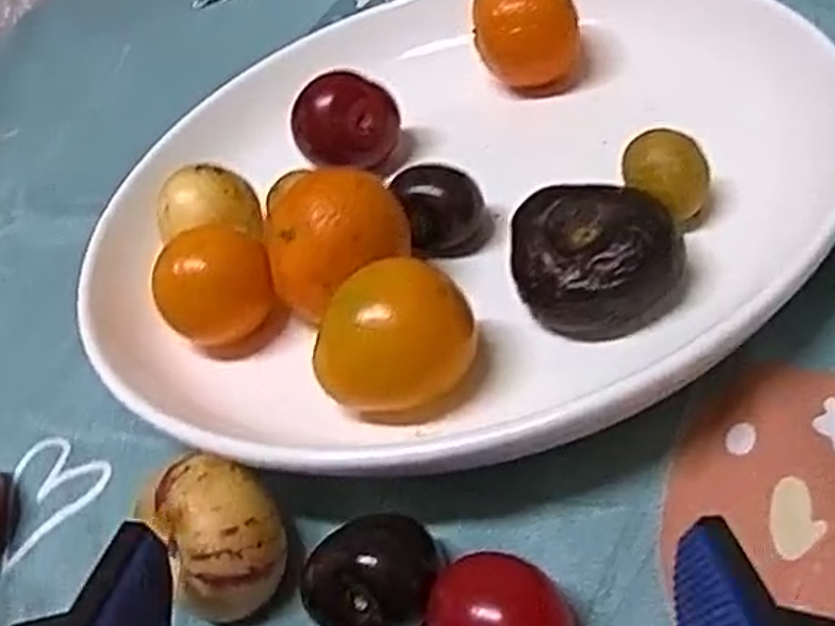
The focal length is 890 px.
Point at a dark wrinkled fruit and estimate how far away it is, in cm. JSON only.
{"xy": [597, 252], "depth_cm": 22.2}
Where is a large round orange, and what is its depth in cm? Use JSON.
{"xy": [332, 219], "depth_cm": 24.2}
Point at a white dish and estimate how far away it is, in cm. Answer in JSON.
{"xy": [702, 55], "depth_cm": 30.2}
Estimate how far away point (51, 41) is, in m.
0.608
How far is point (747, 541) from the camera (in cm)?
17.6
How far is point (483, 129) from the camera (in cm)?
32.6
